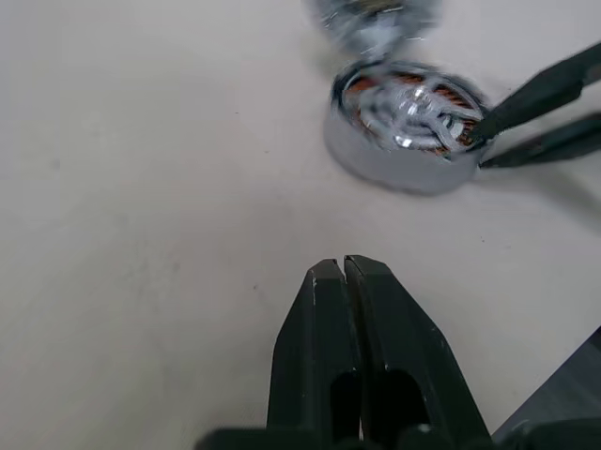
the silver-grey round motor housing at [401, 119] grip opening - 83 millimeters
